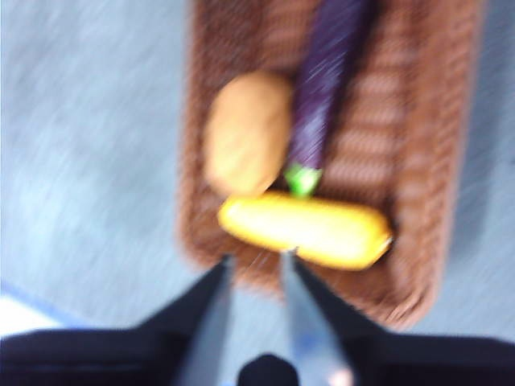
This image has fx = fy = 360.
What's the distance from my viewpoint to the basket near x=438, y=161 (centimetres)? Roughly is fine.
21 cm
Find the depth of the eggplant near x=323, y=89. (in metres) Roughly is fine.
0.26 m
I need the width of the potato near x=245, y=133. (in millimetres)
66 mm
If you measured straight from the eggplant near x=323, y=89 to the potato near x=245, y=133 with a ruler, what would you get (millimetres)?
64 mm
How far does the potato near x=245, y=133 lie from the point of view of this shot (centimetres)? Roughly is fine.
26 cm
